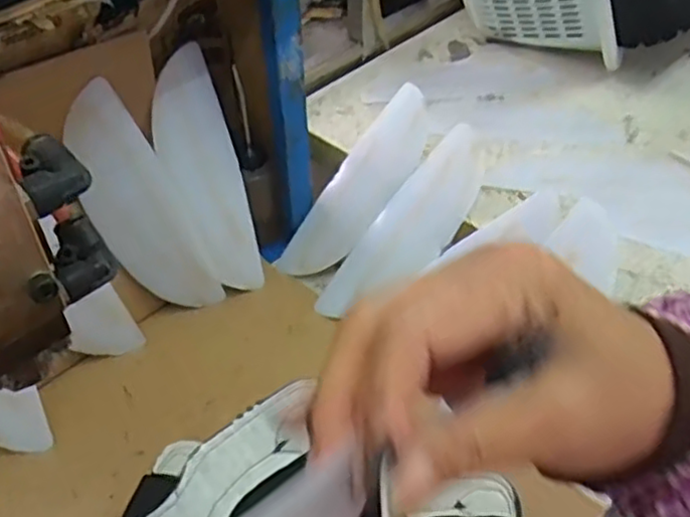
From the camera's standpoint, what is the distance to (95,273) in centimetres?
24.3

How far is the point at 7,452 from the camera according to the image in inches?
20.96

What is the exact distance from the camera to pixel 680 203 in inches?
25.68

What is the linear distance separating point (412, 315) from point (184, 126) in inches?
18.04

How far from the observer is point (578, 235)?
58.2 centimetres

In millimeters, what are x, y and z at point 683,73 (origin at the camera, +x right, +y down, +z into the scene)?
(397, -216, 821)

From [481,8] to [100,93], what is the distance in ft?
1.59

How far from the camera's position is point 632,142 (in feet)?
2.35

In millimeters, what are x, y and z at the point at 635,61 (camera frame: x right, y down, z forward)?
(342, -232, 825)

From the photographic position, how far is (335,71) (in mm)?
802

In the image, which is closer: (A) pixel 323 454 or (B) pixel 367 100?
(A) pixel 323 454

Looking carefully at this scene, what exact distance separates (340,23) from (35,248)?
769 mm

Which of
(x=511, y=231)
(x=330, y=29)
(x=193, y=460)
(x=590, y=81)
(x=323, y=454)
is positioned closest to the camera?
(x=323, y=454)

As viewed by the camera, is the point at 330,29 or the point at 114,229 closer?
the point at 114,229

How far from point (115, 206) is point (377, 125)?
0.27 meters

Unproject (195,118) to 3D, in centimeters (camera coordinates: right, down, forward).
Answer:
(-13.0, -12.2, 60.3)

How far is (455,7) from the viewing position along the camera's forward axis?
866 mm

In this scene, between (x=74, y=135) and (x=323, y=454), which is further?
(x=74, y=135)

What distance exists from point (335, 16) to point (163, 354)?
532 millimetres

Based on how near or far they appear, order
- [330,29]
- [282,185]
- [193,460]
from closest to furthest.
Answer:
[193,460] → [282,185] → [330,29]

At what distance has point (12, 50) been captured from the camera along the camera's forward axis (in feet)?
1.57

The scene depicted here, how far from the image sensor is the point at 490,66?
0.82 meters

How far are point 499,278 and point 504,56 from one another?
697mm
